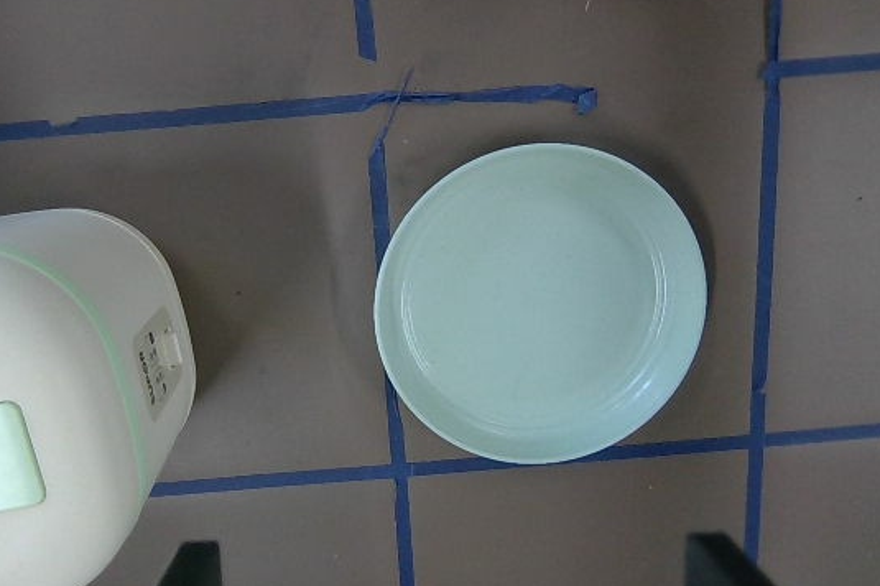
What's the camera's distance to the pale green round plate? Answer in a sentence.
The pale green round plate sits about 0.473 meters away.
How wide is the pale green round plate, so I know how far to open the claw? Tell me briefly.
Roughly 0.199 meters.
